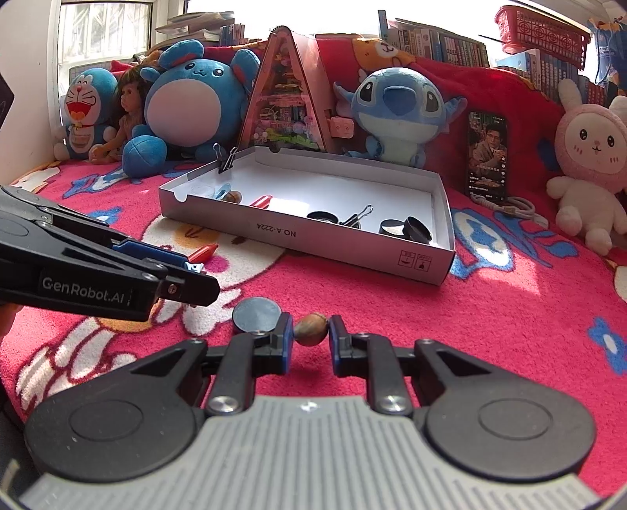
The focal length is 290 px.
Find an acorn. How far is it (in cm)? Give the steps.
Location: (310, 330)
Endpoints: (298, 343), (325, 316)
Apparent span = sqrt((325 - 298)^2 + (343 - 316)^2) = 38 px
True span ≈ 1.9 cm
Depth = focal length * true span / apparent span = 290 * 1.9 / 38 = 14.5 cm
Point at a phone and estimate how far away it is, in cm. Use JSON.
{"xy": [486, 179], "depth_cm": 41.2}
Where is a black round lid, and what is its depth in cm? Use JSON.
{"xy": [253, 314], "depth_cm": 18.2}
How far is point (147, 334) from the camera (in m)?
0.167
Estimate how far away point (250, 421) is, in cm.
5.1
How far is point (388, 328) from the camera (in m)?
0.189
